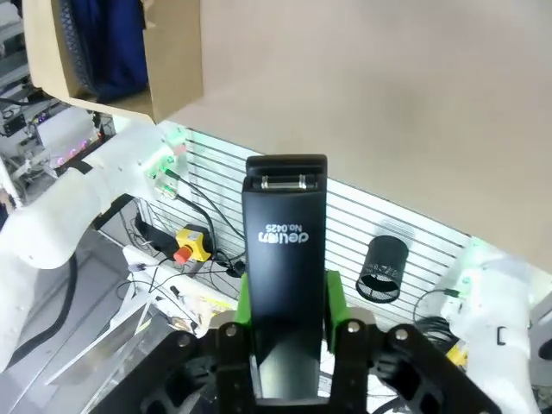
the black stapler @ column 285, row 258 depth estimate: 4.4 in
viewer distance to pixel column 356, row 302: 28.3 in
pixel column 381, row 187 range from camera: 13.2 in
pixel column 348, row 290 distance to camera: 27.8 in
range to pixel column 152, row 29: 9.7 in
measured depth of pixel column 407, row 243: 21.6 in
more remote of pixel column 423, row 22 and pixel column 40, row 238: pixel column 40, row 238
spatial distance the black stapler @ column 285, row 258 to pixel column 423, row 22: 9.4 in
